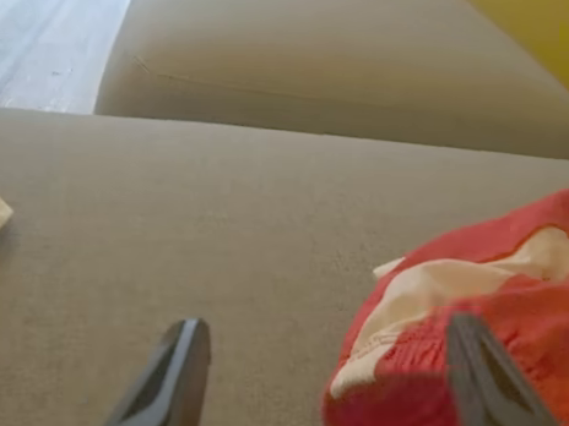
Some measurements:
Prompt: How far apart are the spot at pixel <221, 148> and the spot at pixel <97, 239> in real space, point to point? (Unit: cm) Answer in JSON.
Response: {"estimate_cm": 12.4}

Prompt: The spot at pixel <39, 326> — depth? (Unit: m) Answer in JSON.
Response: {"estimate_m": 0.230}

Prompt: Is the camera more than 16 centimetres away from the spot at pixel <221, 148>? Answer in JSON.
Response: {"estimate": true}

